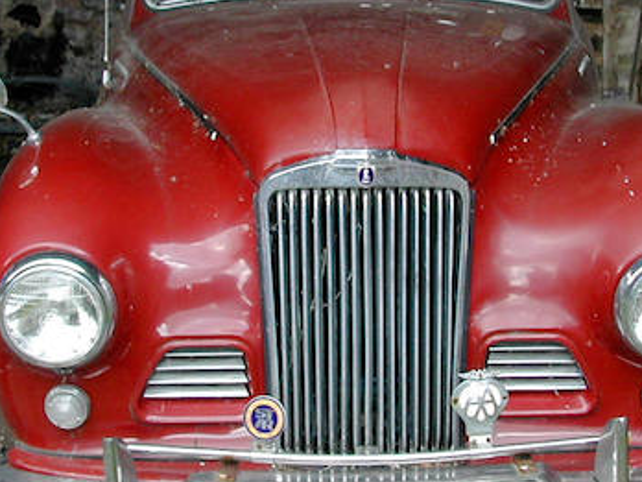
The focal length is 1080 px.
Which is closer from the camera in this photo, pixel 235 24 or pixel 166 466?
pixel 166 466

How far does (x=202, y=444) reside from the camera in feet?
7.67

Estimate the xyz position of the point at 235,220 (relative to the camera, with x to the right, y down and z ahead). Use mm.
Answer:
(-190, -45, 2411)

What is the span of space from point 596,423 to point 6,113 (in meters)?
1.57

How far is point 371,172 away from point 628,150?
67cm

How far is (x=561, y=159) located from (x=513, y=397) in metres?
0.59

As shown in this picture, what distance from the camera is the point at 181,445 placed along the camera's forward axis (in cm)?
228

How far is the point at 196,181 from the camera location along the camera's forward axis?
8.18 ft

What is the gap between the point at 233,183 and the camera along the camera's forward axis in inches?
97.3

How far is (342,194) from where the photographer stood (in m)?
2.32

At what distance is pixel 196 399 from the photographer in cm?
238

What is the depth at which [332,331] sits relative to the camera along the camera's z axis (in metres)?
2.34

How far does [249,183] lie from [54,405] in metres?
0.64

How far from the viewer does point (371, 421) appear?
2385mm

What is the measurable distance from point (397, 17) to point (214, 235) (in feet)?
3.25

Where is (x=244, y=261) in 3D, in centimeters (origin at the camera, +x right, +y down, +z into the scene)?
(-17, 4, 237)

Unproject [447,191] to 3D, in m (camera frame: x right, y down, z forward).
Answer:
(0.28, -0.11, 2.36)

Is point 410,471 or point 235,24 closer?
point 410,471

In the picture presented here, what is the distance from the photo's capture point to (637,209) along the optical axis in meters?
2.36

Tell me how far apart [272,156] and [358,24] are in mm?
701
